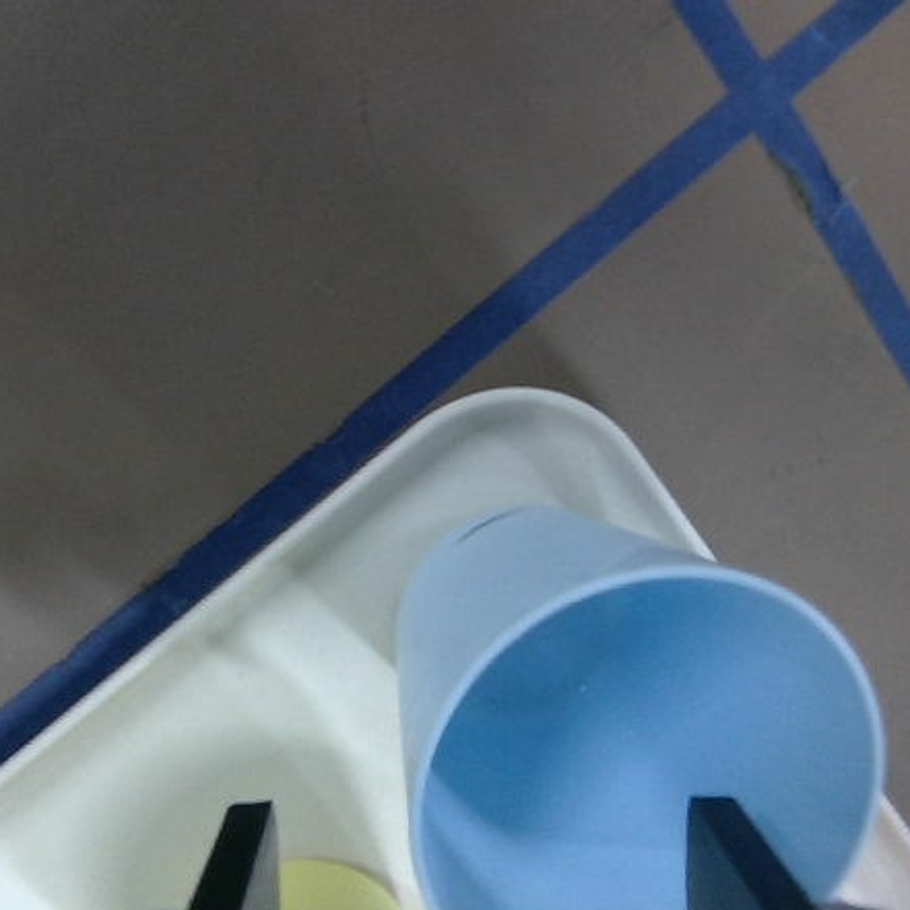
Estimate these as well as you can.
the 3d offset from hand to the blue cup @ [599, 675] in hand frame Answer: Right: 3.1 centimeters, up: 1.1 centimeters, forward: 5.7 centimeters
